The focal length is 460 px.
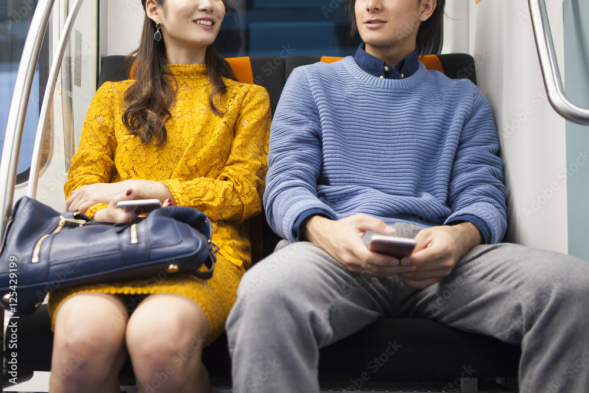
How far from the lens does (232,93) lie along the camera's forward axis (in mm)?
1515

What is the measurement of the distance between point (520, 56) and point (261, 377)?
3.83ft

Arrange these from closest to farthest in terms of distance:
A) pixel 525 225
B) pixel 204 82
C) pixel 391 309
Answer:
pixel 391 309 < pixel 525 225 < pixel 204 82

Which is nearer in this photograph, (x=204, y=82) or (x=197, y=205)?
(x=197, y=205)

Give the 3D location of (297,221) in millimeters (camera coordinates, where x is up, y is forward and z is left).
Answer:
(-58, 1081, -6)

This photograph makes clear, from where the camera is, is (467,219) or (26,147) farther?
(26,147)

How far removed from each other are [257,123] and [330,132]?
0.29m

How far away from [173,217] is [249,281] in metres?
0.26

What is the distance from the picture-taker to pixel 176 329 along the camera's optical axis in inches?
35.9

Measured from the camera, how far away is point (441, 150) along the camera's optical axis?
1.35 meters

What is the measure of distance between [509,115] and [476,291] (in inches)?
25.7

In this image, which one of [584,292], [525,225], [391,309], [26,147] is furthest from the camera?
[26,147]

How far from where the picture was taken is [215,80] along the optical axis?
1.54 m

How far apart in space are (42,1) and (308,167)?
83 centimetres

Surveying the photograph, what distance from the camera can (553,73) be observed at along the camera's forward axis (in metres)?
1.02

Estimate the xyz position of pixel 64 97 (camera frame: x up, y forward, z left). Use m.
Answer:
(0.42, 1.95, 0.97)

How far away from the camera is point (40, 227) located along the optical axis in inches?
39.8

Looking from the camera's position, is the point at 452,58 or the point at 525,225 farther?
the point at 452,58

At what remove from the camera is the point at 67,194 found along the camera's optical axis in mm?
1389

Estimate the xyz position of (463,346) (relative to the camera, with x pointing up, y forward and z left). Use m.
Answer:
(-0.33, 1.01, -0.37)

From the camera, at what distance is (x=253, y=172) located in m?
1.40

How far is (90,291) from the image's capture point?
97 cm

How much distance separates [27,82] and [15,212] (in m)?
0.34
